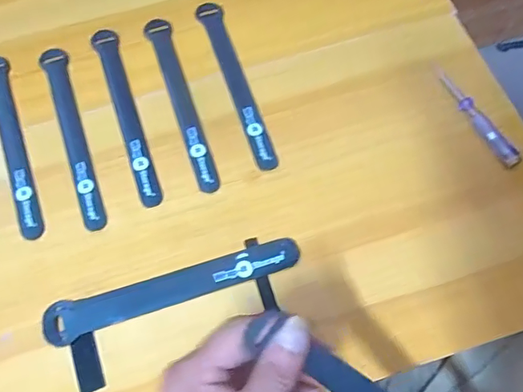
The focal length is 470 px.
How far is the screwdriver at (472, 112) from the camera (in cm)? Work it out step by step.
Edge pixels: (435, 71), (517, 164)
Real span across the view ≈ 10.9 cm
Span in pixels = √((517 - 435)² + (164 - 71)²) = 124 px
Distance from the camera = focal length · real span / span in pixels = 470 · 10.9 / 124 = 41.3 cm
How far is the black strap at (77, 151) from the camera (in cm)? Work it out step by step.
Edge pixels: (50, 49), (96, 230)
Real span across the view ≈ 16.8 cm
Span in pixels = √((96 - 50)² + (230 - 49)²) = 187 px
Distance from the camera = focal length · real span / span in pixels = 470 · 16.8 / 187 = 42.2 cm
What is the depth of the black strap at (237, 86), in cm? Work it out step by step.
Edge pixels: (205, 3), (273, 169)
Real span across the view ≈ 16.7 cm
Span in pixels = √((273 - 205)² + (169 - 3)²) = 179 px
Distance from the camera = focal length · real span / span in pixels = 470 · 16.7 / 179 = 43.8 cm
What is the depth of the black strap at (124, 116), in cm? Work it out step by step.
Edge pixels: (101, 30), (157, 206)
Real span across the view ≈ 16.7 cm
Span in pixels = √((157 - 101)² + (206 - 30)²) = 185 px
Distance from the camera = focal length · real span / span in pixels = 470 · 16.7 / 185 = 42.4 cm
